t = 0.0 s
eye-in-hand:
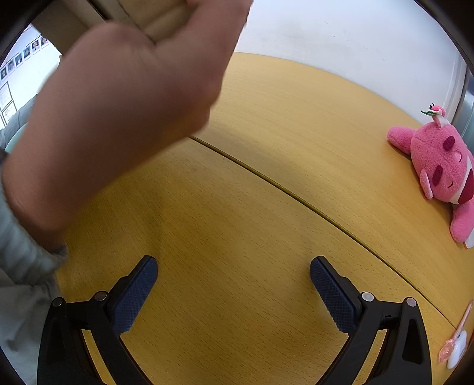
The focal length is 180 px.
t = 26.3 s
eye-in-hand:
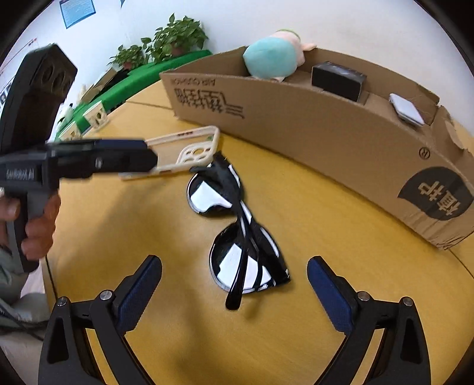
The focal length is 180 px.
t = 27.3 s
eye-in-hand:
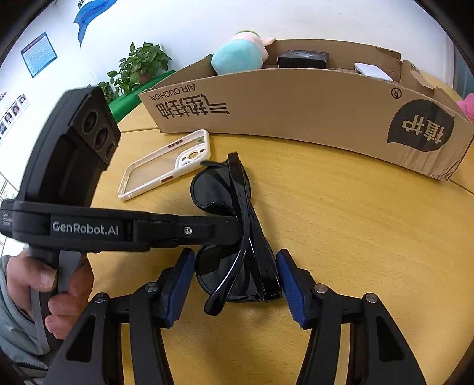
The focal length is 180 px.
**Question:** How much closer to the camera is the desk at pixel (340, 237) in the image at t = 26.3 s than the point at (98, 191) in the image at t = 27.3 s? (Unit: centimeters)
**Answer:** 14.5 cm

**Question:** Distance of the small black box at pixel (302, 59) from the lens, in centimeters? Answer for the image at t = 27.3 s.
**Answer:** 25.0 cm

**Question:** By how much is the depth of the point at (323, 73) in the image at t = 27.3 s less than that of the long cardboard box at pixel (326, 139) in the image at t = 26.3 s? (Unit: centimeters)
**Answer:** 2.9 cm

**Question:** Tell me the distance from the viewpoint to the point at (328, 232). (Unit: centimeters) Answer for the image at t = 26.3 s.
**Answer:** 13.7 cm

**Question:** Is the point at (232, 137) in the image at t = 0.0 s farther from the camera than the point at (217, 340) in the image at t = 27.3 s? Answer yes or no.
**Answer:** yes

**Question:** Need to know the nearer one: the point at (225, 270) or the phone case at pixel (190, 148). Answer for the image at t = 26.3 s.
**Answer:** the point at (225, 270)

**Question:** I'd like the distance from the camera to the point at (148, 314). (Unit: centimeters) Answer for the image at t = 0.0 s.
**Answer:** 8.8 cm

